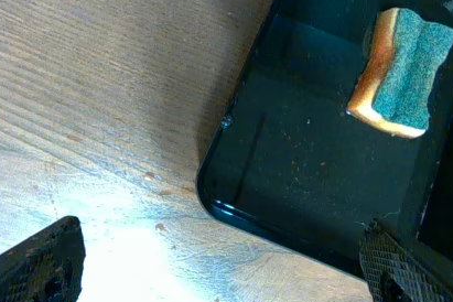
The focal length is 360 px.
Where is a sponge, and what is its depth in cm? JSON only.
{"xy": [407, 72], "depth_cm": 26.4}
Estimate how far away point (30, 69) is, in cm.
25.2
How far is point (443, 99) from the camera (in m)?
0.296
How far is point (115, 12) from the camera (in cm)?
26.7
